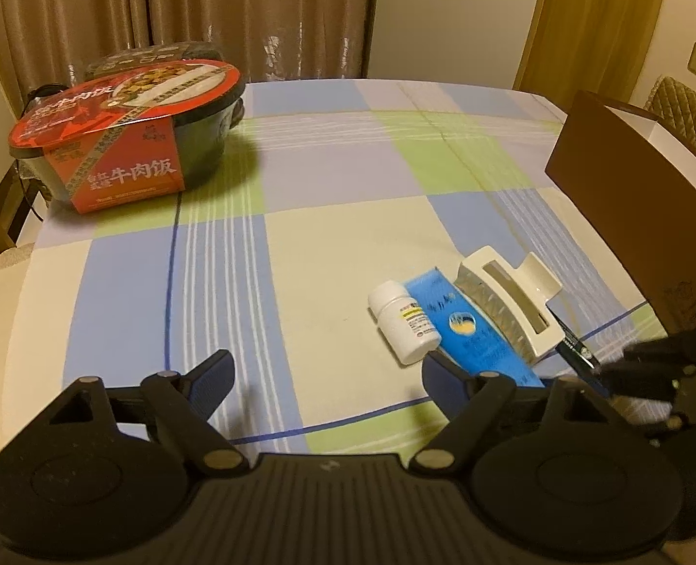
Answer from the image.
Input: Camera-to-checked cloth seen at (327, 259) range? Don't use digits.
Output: twenty-six centimetres
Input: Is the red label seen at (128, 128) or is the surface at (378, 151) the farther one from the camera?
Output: the surface at (378, 151)
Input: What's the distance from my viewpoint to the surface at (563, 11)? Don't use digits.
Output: forty-eight centimetres
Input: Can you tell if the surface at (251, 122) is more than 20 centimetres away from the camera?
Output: yes
